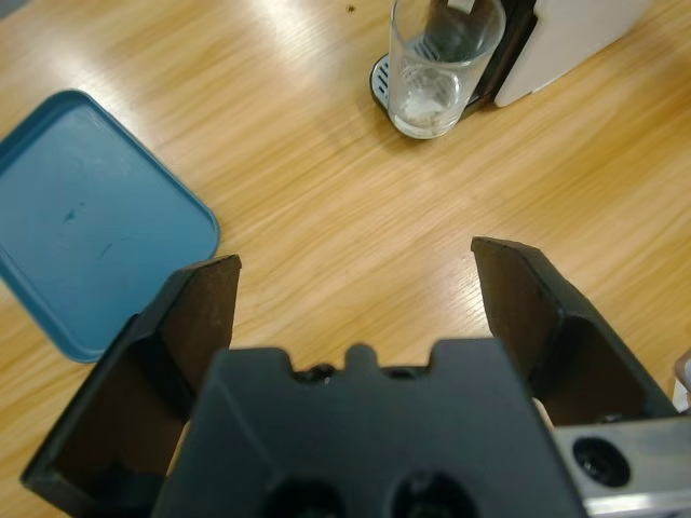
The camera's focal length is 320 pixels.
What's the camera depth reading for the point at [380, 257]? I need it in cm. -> ~28.3 centimetres.
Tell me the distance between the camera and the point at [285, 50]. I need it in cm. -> ~31.9 centimetres.
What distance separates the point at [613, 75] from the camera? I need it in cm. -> ~30.9 centimetres.
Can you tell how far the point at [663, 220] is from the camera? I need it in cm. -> ~28.5 centimetres.
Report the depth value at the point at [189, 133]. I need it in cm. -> ~30.6 centimetres.
